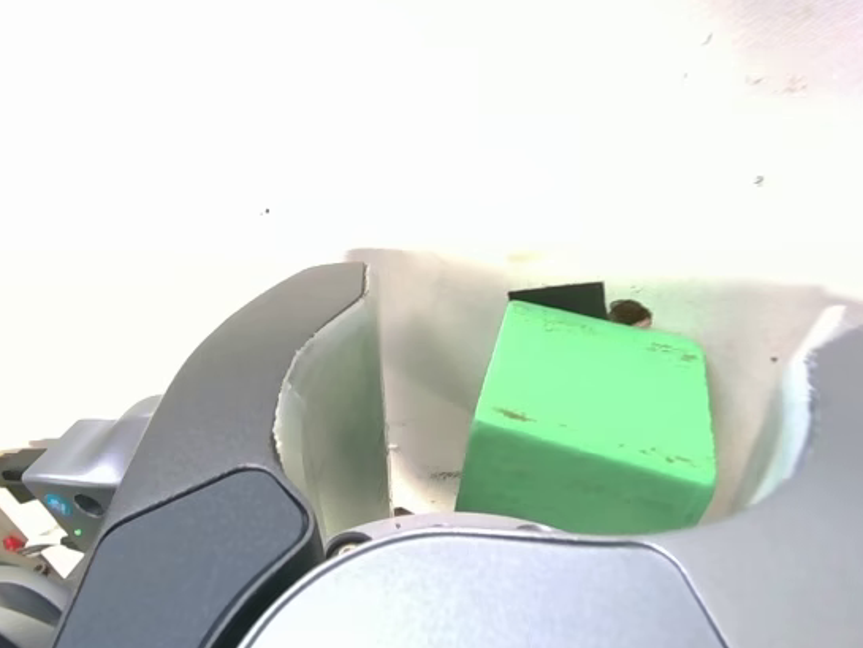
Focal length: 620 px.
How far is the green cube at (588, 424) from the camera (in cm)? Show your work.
Physical size ≈ 4.0 cm
Edge pixels: (478, 404), (713, 448)
Size in the image = √((713 - 478)² + (448 - 404)²) = 239 px
Depth = focal length · physical size / size in the image = 620 · 4.0 / 239 = 10.4 cm
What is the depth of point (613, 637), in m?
0.051
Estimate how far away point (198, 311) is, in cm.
17.4
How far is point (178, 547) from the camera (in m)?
0.066
